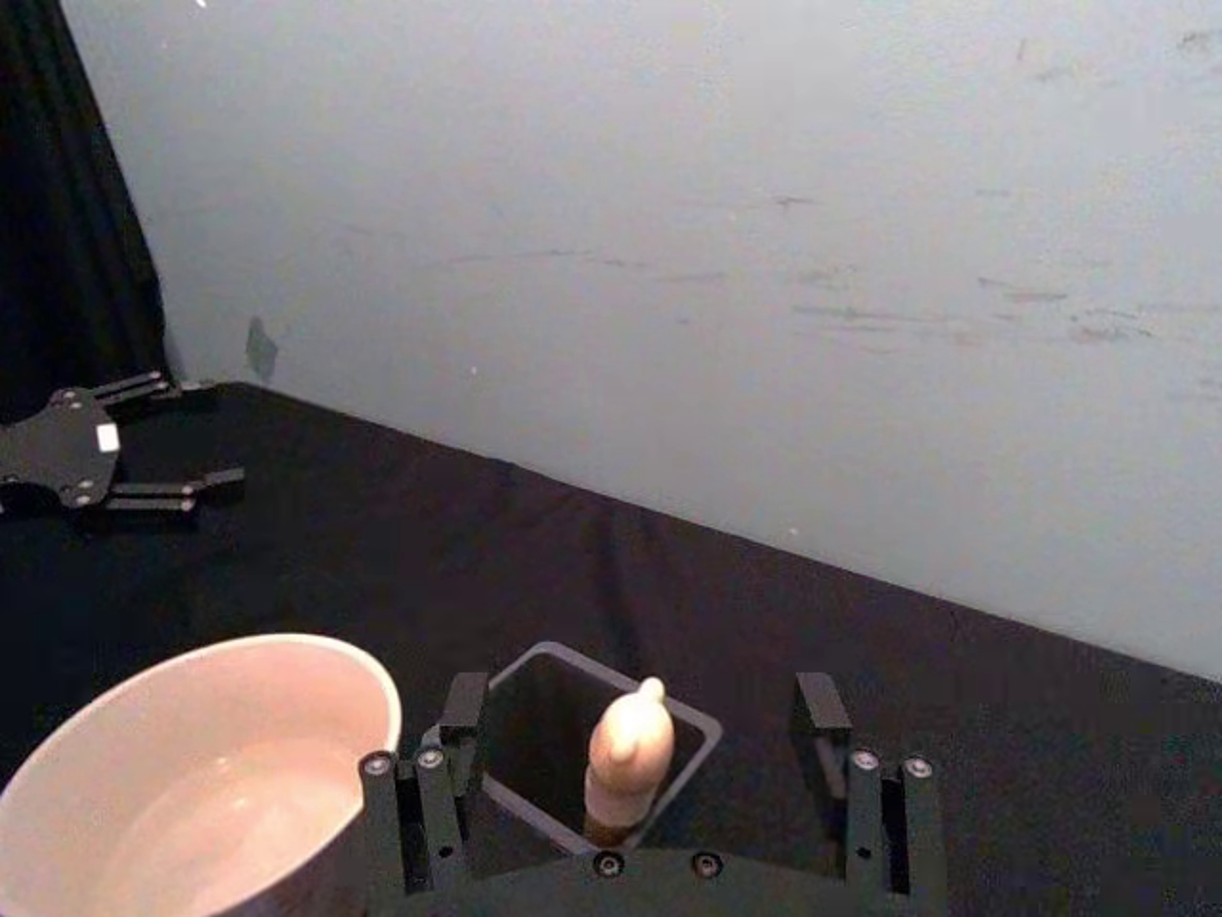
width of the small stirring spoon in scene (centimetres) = 1.7
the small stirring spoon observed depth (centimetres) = 14.8
